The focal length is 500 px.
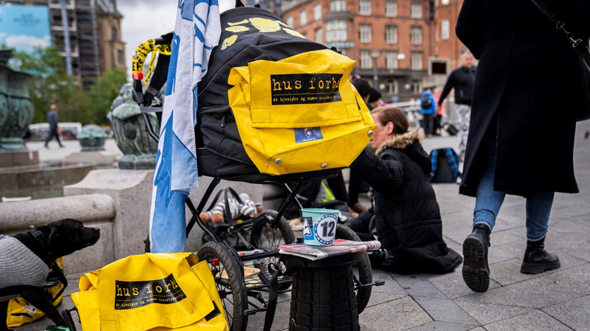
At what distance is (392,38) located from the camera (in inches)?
2719

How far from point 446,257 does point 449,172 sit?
4.63 metres

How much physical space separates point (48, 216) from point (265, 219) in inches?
61.6

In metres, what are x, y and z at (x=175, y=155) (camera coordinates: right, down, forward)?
(-0.59, -0.05, 2.45)

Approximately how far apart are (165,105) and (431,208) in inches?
76.8

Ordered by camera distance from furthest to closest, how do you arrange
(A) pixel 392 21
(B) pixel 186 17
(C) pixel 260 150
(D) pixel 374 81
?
(A) pixel 392 21, (D) pixel 374 81, (B) pixel 186 17, (C) pixel 260 150

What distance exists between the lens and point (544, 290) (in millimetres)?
2984

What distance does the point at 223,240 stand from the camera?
2.81 meters

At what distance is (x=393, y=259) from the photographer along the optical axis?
3.45m

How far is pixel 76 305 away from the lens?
7.26 feet

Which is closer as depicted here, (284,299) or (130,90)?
(284,299)

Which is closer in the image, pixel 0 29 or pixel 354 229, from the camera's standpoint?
pixel 354 229

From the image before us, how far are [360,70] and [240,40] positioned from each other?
64.7 meters

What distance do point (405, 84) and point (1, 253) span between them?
67.4 m

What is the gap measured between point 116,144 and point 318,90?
9.52 feet

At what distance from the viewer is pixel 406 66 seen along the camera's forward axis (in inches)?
2719

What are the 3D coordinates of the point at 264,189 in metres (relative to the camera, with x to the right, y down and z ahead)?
(-0.32, 0.24, 5.07)

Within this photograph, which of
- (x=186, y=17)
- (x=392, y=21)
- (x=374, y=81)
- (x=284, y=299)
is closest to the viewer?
(x=186, y=17)

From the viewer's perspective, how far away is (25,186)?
290 inches

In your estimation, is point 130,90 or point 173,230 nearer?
point 173,230

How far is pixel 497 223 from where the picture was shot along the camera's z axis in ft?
16.0

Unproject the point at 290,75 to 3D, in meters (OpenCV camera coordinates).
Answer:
(-0.02, -0.39, 2.16)

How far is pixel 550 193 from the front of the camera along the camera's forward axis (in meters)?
3.16
